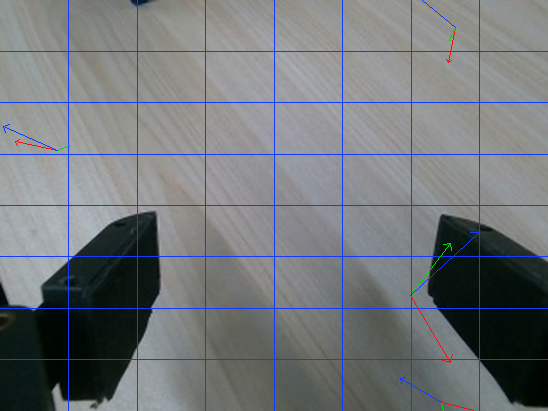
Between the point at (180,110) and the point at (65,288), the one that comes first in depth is the point at (65,288).
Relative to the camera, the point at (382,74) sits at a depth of 16.1 cm.
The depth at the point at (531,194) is 14.1 cm.
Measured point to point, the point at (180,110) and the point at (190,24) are 4.8 cm apart.
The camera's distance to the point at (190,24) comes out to 17.2 cm.
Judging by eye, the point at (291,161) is 14.5 cm from the camera.
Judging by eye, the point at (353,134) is 15.0 cm from the camera.
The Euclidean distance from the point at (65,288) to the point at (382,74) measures 14.6 cm.
